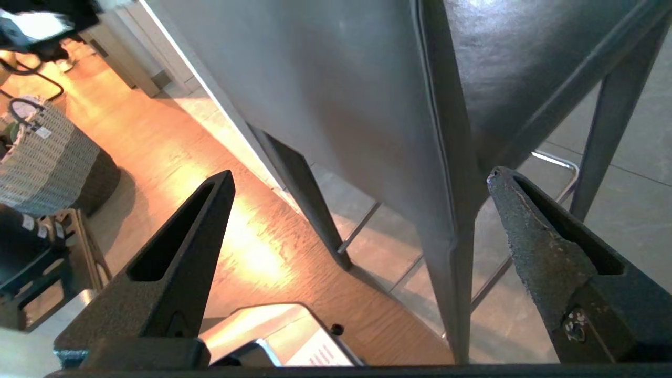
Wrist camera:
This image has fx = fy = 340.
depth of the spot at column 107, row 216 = 139.1 cm
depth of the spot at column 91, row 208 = 142.2 cm
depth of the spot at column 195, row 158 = 139.6 cm
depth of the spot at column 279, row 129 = 39.3 cm
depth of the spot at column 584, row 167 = 60.2 cm
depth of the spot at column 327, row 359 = 53.8 cm
